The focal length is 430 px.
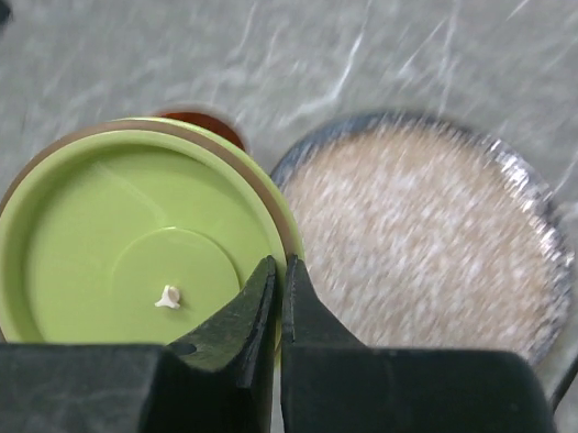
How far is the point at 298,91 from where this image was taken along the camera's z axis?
0.457m

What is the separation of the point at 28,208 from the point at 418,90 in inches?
15.73

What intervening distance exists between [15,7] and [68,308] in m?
0.511

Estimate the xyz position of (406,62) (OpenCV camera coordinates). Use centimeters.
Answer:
(12.9, -17.0, 47.0)

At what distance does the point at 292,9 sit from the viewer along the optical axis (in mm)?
503

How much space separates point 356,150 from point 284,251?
0.291 meters

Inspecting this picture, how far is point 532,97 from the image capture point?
449 mm

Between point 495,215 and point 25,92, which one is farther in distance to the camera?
point 25,92

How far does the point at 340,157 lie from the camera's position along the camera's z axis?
414mm

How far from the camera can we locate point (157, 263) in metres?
0.157

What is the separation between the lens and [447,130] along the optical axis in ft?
1.364

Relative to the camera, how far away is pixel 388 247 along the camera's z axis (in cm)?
37.8

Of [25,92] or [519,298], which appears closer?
[519,298]

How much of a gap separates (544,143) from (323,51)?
25.0 cm

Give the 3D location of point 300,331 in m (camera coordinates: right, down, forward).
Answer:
(0.002, 0.023, 0.085)

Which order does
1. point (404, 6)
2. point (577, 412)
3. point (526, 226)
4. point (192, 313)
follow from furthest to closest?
point (404, 6) → point (526, 226) → point (577, 412) → point (192, 313)

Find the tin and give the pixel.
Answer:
(199, 119)

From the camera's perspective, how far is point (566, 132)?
0.432 metres

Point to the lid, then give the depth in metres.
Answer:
(124, 252), 0.158 metres
